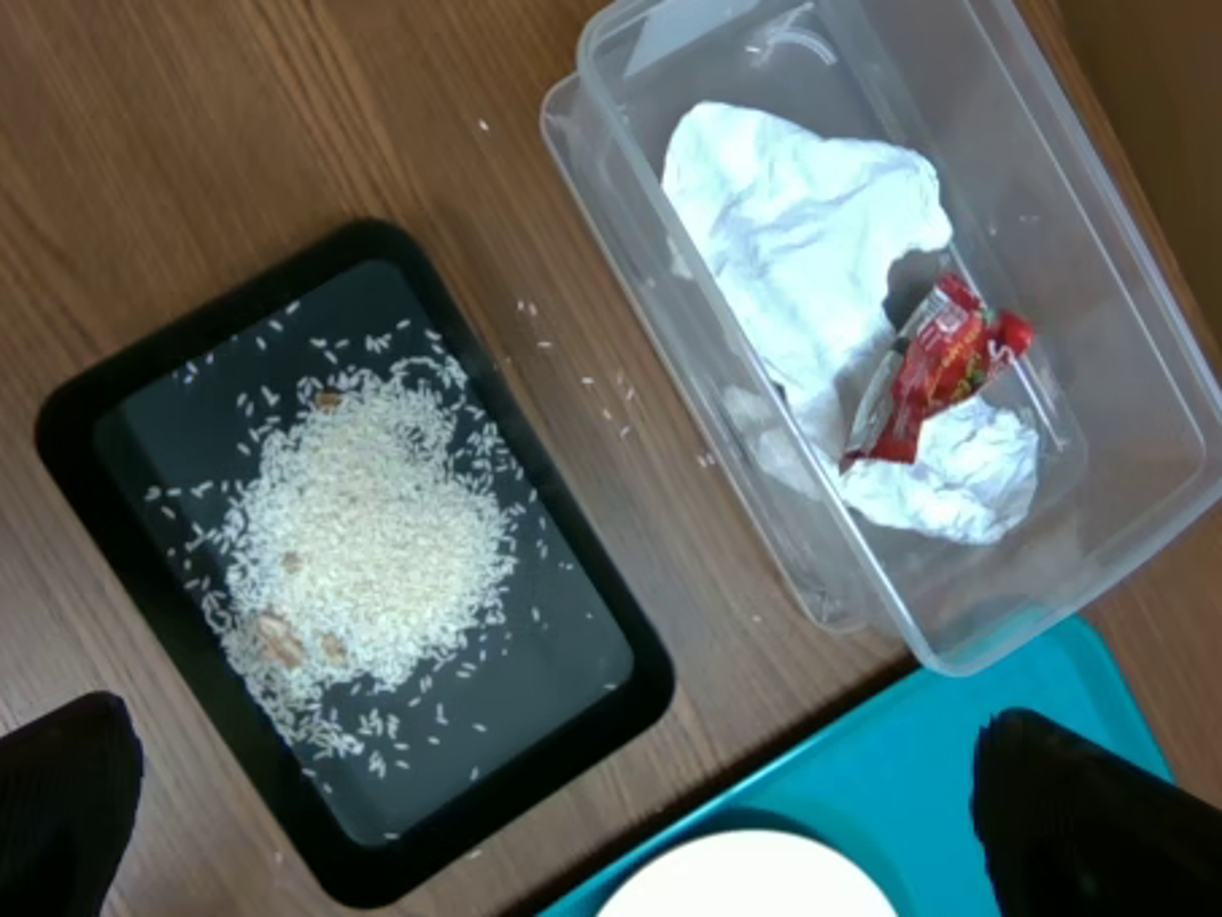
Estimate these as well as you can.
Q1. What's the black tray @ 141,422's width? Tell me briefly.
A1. Around 20.1 cm, I'd say.

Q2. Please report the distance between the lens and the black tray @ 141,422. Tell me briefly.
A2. Roughly 40.8 cm.

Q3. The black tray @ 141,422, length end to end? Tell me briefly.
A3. About 28.9 cm.

